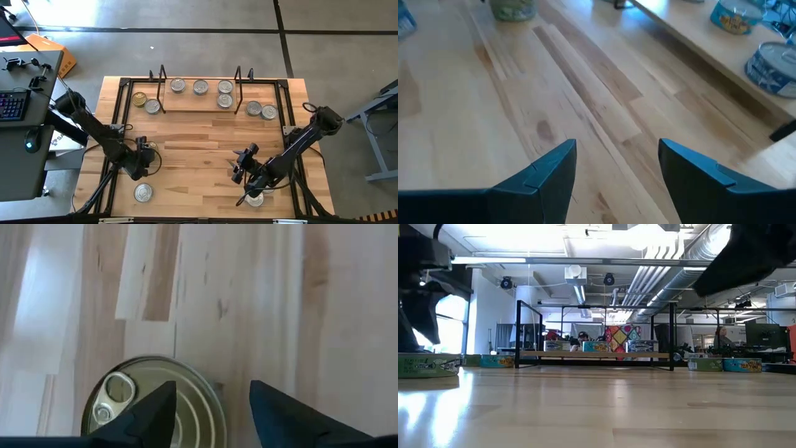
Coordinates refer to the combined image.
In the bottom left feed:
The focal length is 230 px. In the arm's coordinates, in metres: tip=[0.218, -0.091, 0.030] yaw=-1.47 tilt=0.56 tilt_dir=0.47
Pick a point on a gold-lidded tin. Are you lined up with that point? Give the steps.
Gold-lidded tin: at (192, 412)
Where the gripper would land: (225, 391)
Error right in the picture ≈ -0.016 m
Error up in the picture ≈ -0.011 m
Picture right, in the arm's axes = (cos(yaw), sin(yaw)) = (cos(-1.47), sin(-1.47)) = (0.101, -0.995)
Picture up, in the arm's axes = (-sin(yaw), cos(yaw)) = (0.995, 0.101)
Move = error right * picture right + error up * picture up = -0.016 * (0.101, -0.995) + (-0.011) * (0.995, 0.101) = (-0.013, 0.015) m
Target = tip + move = (0.218, -0.091) + (-0.013, 0.015) = (0.205, -0.076) m
Length of the move = sqrt((-0.013)^2 + 0.015^2) = 0.01985 m
Lined up (within 0.02 m)? 0.01985 < 0.02, so yes
